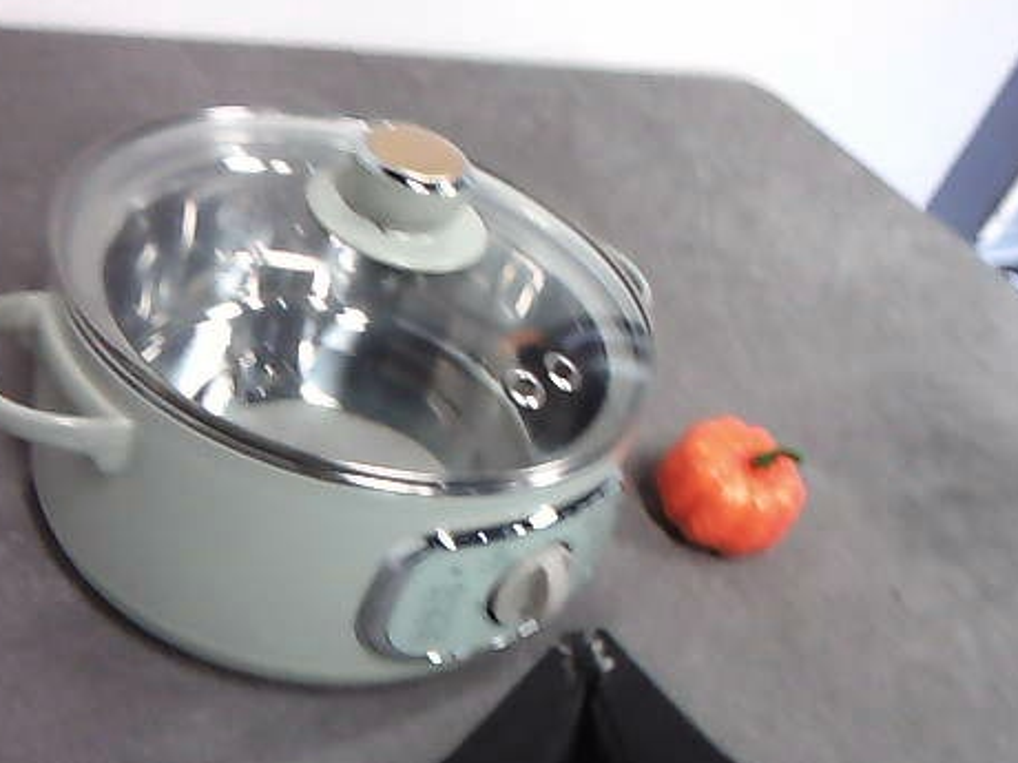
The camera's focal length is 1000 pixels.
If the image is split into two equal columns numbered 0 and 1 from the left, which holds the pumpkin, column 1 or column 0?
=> column 1
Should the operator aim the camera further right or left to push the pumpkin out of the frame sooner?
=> left
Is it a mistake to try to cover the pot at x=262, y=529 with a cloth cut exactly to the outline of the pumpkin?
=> yes
